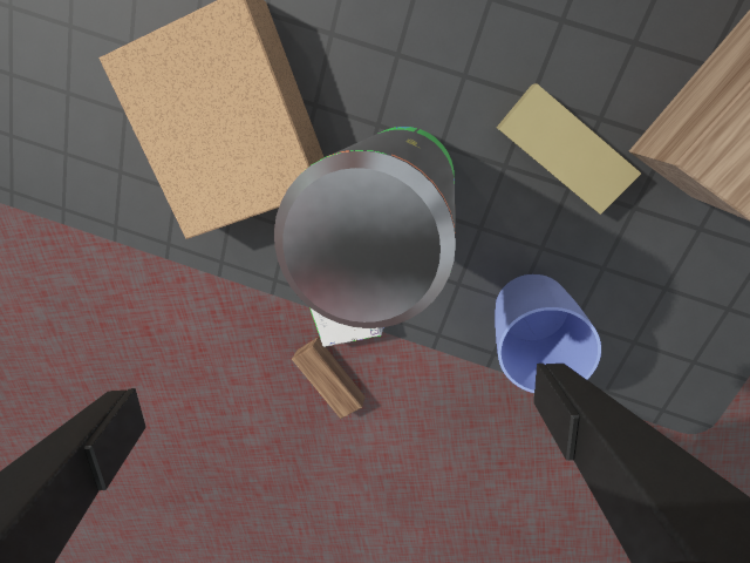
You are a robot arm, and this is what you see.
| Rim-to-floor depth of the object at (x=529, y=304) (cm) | 4.9 |
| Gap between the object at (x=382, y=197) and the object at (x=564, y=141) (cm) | 2.6 |
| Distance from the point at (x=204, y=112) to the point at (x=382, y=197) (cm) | 14.5 |
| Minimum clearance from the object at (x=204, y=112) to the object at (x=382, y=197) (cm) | 1.2 |
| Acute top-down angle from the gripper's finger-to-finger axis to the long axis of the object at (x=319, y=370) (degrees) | 57 |
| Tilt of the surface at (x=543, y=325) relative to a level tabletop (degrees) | 0 |
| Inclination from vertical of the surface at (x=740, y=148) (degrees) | 90 |
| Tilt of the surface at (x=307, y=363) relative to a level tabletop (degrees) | 0 |
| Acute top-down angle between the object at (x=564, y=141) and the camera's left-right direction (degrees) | 37 |
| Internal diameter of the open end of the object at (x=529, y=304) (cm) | 4.3 |
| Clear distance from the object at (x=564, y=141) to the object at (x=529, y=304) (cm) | 4.1 |
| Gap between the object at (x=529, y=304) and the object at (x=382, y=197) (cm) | 5.3 |
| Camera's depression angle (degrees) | 68 |
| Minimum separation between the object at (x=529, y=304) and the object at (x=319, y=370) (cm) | 9.7 |
